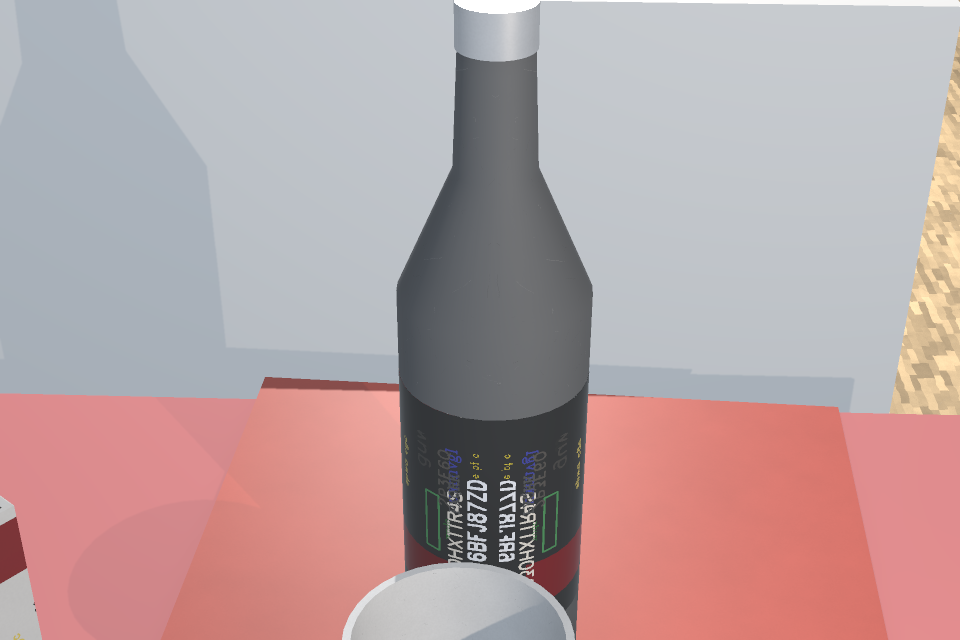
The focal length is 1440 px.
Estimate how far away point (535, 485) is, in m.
0.56
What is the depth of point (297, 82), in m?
0.98
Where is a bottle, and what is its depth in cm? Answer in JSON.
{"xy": [495, 332], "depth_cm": 52.3}
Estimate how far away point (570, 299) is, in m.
0.53
